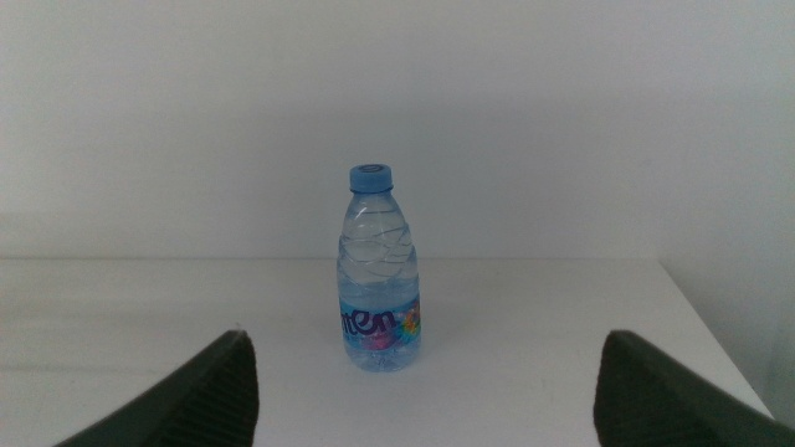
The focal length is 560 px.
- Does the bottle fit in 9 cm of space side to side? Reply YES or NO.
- YES
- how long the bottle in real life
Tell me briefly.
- My estimate is 16.5 cm.
